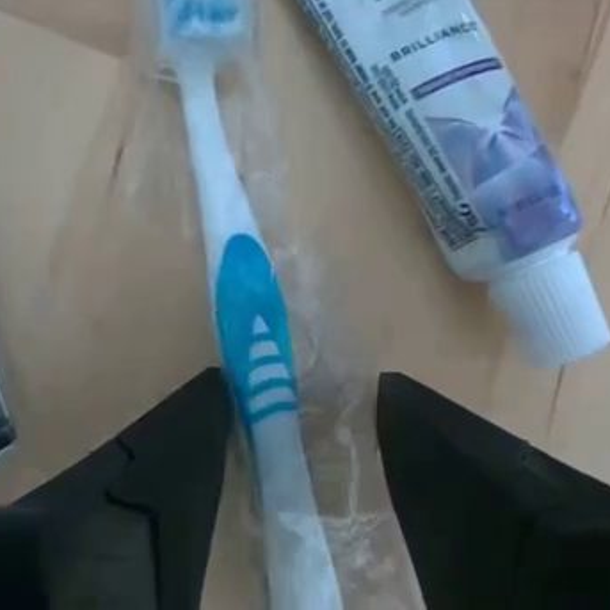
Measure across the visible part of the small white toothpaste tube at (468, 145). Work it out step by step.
Physical span ≈ 2.3 cm
Edge pixels: (410, 179), (527, 112)
Span in the image = √((527 - 410)² + (179 - 112)²) = 135 px
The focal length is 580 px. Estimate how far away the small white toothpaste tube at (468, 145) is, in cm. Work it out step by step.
Distance = focal length · physical span / span in the image = 580 · 2.3 / 135 = 9.9 cm
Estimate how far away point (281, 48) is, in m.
0.114
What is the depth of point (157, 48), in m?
0.109
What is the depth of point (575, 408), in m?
0.119
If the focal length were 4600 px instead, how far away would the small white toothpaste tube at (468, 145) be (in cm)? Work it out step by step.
Distance = focal length · physical span / span in the image = 4600 · 2.3 / 135 = 78.4 cm
